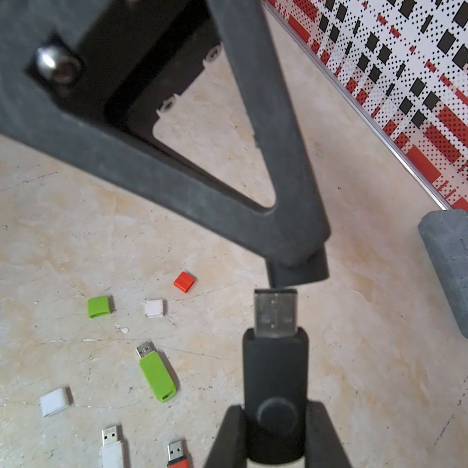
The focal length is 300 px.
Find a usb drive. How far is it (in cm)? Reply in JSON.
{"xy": [150, 364], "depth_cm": 29.1}
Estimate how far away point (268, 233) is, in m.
0.074
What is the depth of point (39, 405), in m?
0.266
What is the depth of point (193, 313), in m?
0.328
